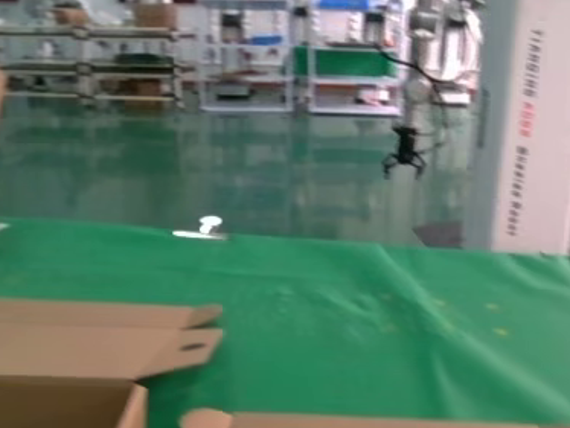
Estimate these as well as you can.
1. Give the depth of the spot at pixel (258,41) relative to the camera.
561 centimeters
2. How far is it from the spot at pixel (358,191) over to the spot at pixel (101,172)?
162 centimeters
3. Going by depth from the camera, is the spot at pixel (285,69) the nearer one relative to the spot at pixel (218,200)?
no
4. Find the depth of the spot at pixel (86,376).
43 centimeters
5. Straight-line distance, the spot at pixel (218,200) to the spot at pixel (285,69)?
263 centimeters
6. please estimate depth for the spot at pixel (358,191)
351 centimeters
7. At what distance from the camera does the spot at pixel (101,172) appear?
382 centimeters
